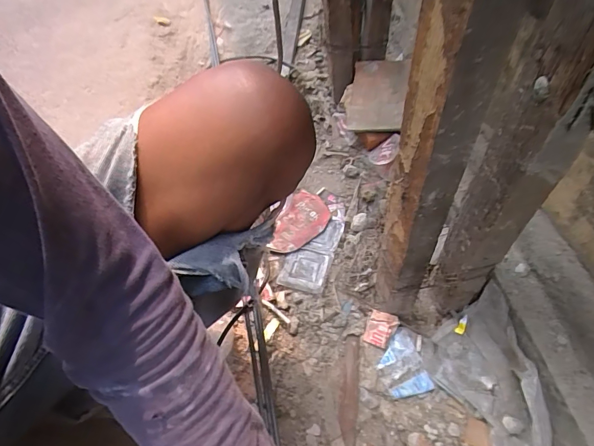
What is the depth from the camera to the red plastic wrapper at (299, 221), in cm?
73.7
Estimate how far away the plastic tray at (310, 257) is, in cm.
70.8
